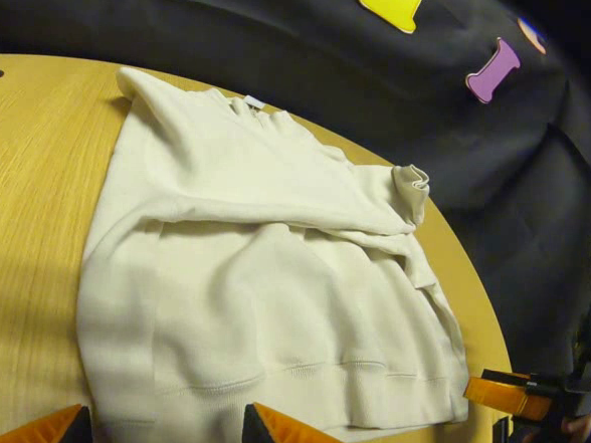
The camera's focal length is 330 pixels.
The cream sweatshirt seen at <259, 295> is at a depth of 19.0cm.
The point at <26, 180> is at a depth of 16.3cm.
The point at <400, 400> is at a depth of 20.2cm.
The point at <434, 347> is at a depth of 25.2cm.
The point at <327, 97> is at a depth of 60.0cm.
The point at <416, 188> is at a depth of 38.6cm.
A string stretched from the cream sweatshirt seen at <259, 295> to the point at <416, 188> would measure 28.3cm.
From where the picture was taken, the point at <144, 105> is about 28.4cm away.
